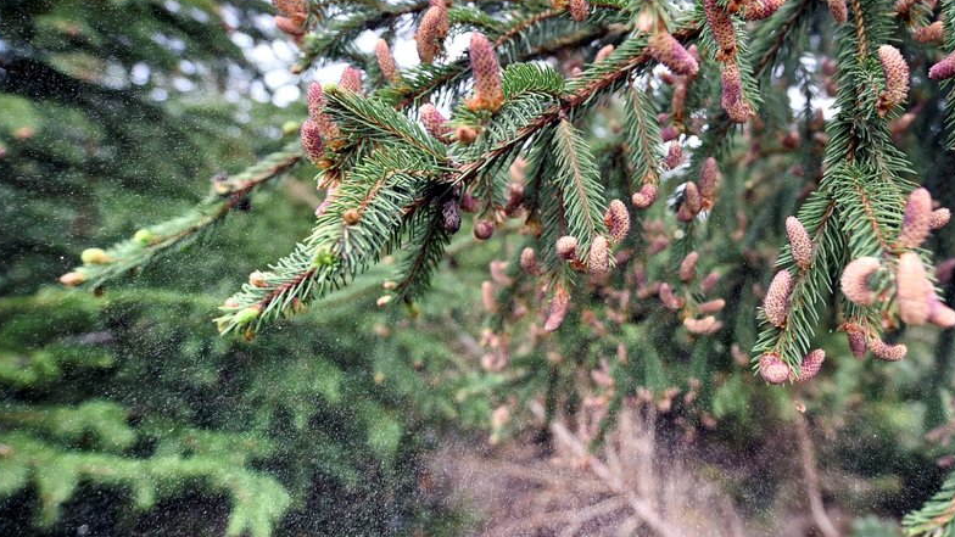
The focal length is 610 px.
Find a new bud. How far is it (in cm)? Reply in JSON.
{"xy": [485, 74], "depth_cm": 18.8}
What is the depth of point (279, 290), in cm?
17.7
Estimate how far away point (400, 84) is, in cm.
25.1
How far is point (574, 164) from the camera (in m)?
0.227
